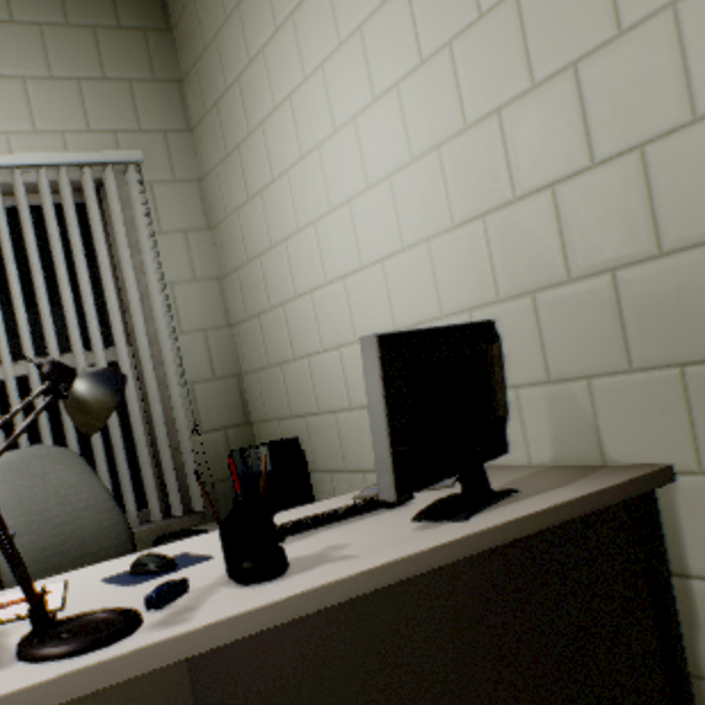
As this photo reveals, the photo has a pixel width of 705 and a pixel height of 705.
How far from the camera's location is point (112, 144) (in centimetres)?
347

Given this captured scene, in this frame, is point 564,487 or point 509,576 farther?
point 564,487

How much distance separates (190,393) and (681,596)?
2340 mm

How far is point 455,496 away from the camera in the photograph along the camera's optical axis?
1721 mm

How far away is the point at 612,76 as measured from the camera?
181 centimetres

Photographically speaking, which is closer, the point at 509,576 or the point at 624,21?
the point at 509,576

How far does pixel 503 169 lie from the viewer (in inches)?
82.8

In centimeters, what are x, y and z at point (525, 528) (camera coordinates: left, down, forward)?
(-35, 37, 152)

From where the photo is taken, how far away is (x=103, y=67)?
3.50 meters

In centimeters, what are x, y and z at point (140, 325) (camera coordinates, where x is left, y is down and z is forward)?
(98, -12, 326)

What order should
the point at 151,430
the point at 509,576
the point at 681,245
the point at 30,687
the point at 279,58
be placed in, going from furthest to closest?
the point at 151,430
the point at 279,58
the point at 681,245
the point at 509,576
the point at 30,687

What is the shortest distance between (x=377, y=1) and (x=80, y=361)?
5.97 feet

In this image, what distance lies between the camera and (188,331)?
353cm

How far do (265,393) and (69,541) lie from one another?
4.27 ft

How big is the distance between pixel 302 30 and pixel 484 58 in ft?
3.15

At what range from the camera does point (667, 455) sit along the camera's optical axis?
1.80 metres

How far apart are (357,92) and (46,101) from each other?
5.31 ft

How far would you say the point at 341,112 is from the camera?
2673 millimetres

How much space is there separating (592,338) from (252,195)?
185 cm

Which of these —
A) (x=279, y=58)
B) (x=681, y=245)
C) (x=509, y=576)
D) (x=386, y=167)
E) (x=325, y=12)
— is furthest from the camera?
(x=279, y=58)

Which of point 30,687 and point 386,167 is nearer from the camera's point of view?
point 30,687

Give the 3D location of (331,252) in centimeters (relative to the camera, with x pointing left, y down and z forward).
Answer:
(10, -37, 284)

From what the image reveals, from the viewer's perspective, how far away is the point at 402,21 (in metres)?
2.35
